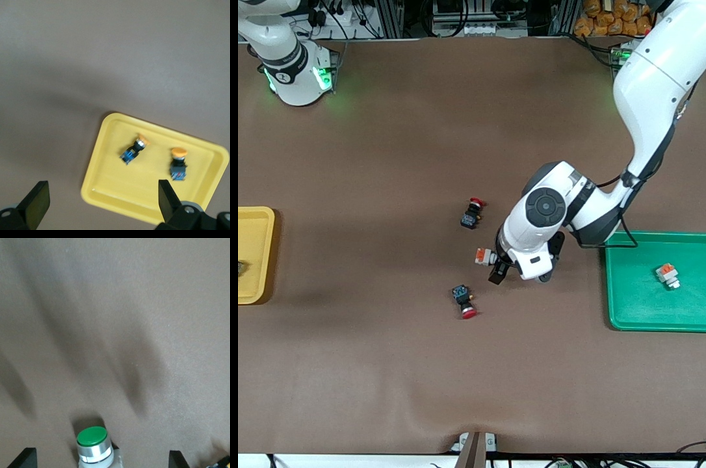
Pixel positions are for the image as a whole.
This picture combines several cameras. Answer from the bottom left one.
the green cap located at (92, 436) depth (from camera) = 175 millimeters
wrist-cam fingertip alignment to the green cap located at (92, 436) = 9 millimeters left; 16 millimeters up
